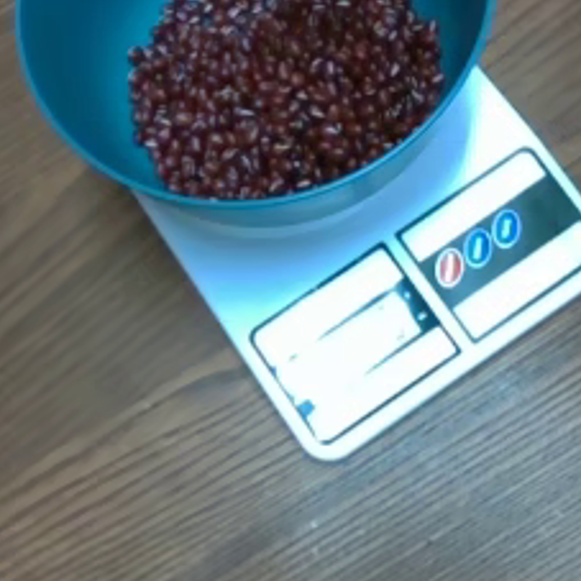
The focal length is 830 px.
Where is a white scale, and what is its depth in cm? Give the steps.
Location: (369, 298)
Opposite edges: (228, 336), (533, 134)
Size in the image = sqrt((533 - 228)^2 + (336 - 134)^2) = 366 px
True size: about 15.4 cm
Distance from the camera = focal length * true size / size in the image = 830 * 15.4 / 366 = 34.9 cm
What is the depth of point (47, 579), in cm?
34.6
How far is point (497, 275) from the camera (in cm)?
34.2
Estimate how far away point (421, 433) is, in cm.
34.6
